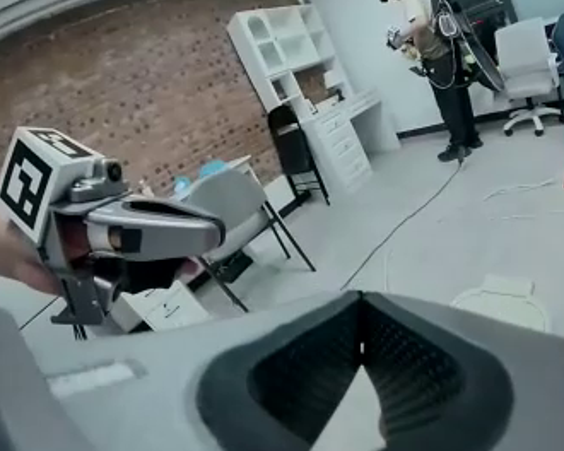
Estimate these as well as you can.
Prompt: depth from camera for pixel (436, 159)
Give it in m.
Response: 1.82

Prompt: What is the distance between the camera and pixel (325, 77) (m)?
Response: 2.50

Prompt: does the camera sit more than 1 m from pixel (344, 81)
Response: yes

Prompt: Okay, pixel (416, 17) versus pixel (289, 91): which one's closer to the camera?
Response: pixel (416, 17)

